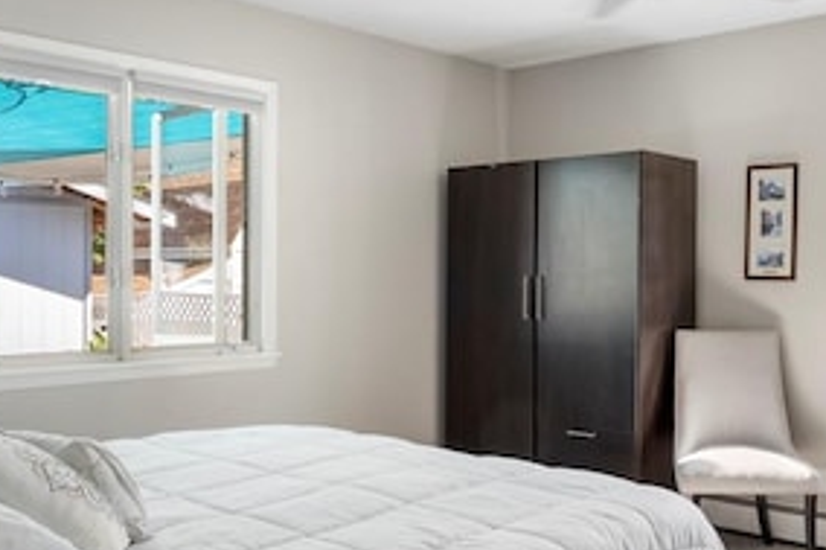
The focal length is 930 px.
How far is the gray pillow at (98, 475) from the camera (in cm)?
198.6
